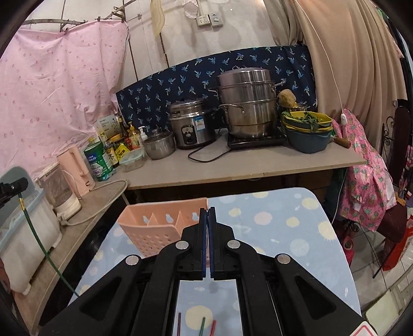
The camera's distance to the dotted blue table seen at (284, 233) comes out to 33.3 cm.
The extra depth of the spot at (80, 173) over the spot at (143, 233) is 32.2 cm.
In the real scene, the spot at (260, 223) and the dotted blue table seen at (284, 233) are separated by 7.1 cm, point to point.
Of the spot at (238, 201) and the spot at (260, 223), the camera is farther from the spot at (238, 201).
